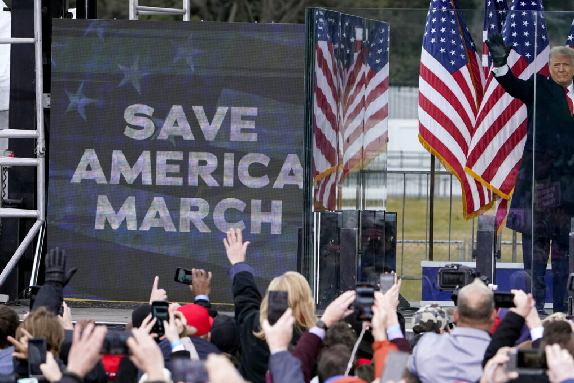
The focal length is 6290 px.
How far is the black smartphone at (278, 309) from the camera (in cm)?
2460.0
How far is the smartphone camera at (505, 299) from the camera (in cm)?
3050.0
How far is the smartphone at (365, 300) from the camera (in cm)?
2770.0
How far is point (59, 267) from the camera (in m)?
31.770
